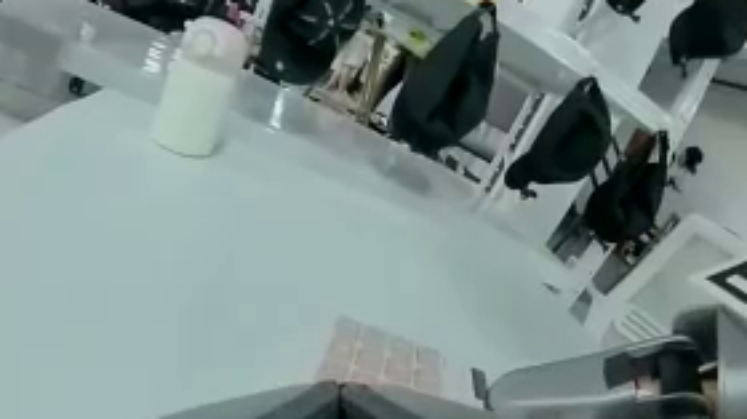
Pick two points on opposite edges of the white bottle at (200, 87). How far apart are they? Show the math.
Physical size ≈ 6.8 cm
Edges: (166, 78), (233, 96)
Size in the image = sqrt((233 - 166)^2 + (96 - 78)^2) = 69 px
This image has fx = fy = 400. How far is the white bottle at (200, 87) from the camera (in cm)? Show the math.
Distance from the camera = focal length * physical size / size in the image = 400 * 6.8 / 69 = 39.4 cm
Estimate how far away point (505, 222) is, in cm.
101.3
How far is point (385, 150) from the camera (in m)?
1.049
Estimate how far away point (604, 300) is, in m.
0.943
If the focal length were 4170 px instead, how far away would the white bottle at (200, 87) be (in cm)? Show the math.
Distance from the camera = focal length * physical size / size in the image = 4170 * 6.8 / 69 = 411.0 cm
